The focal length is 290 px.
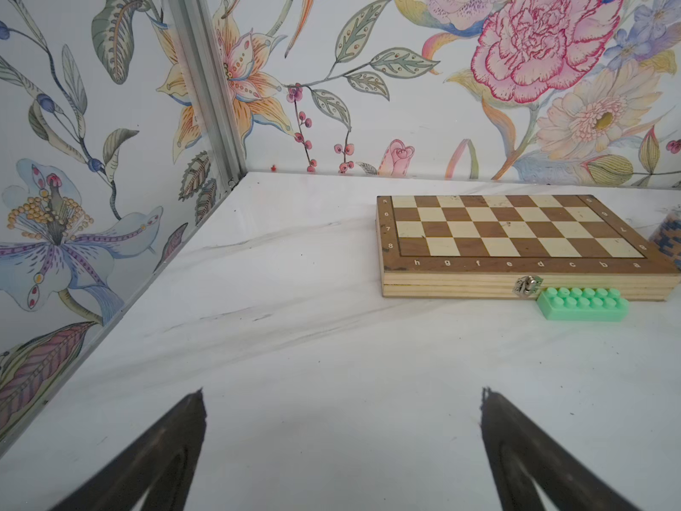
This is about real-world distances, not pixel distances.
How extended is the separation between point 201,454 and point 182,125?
0.39 metres

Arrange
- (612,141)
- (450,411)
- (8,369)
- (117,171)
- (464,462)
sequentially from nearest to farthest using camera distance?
(464,462), (450,411), (8,369), (117,171), (612,141)

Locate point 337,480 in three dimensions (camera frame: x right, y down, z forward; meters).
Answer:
(-0.002, 0.116, 0.161)

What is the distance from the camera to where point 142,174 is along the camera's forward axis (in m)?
0.34

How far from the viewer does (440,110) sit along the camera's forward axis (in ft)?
1.34

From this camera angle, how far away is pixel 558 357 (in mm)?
207

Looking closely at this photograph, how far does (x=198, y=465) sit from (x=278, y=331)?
0.09m

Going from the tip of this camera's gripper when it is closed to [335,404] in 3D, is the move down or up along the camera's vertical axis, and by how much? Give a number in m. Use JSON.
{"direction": "down", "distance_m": 0.043}

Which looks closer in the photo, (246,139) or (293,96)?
(293,96)

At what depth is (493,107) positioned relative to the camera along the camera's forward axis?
0.39 meters

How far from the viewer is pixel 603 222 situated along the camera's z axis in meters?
0.27

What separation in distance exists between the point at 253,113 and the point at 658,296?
516 millimetres

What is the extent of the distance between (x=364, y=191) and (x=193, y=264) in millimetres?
230

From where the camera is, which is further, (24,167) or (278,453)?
(24,167)

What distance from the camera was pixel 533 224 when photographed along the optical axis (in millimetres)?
273

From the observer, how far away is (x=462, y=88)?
388 mm

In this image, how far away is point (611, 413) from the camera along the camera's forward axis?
0.586 ft

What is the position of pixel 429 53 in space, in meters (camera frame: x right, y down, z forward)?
(0.117, -0.250, 0.372)

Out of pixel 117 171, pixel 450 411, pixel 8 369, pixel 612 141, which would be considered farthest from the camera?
pixel 612 141

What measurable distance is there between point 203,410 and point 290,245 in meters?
0.22

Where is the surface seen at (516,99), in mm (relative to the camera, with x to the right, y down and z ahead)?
(242, -201, 384)

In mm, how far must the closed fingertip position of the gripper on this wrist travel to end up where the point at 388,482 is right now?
96

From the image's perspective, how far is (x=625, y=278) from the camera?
226 mm

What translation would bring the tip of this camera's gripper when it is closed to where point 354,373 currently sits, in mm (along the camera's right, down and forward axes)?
(9, 30, 109)

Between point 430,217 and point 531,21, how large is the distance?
27.3cm

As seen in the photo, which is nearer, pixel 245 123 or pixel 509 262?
pixel 509 262

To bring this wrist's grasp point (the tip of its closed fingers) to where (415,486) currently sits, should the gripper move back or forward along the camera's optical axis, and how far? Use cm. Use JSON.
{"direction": "forward", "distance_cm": 6.1}
